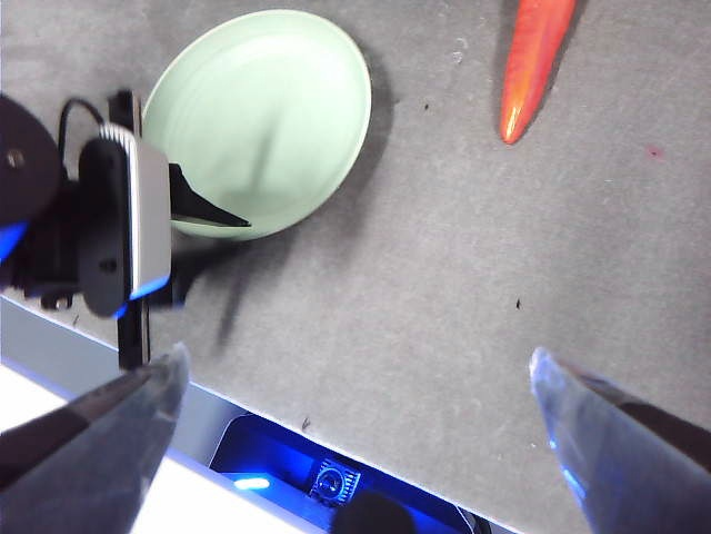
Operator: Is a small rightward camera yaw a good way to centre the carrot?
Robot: yes
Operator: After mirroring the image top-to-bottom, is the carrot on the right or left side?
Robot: right
